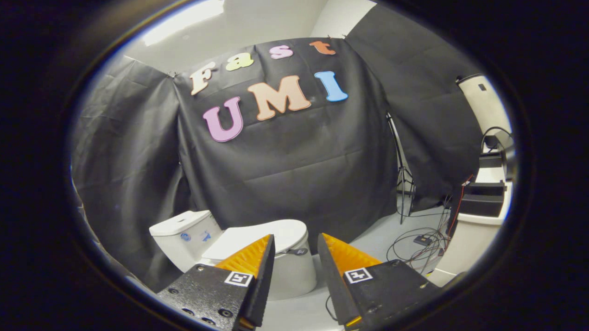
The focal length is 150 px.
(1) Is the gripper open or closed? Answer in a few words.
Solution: It is open.
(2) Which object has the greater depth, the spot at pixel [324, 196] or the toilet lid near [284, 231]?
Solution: spot at pixel [324, 196]
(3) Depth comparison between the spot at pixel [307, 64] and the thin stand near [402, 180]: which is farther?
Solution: thin stand near [402, 180]
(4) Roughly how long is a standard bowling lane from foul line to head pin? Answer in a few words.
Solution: About 18 metres (60 feet)
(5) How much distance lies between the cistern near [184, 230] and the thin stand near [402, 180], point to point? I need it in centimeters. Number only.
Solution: 146.3
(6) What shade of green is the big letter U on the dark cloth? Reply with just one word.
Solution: Purple
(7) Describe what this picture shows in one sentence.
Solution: A fisheye view past two gripper fingers shows a white toilet in front of black drapes with colourful letters spelling "Fast UMI".
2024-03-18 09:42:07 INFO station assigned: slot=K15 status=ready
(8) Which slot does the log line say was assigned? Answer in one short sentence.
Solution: The assigned slot is K15.
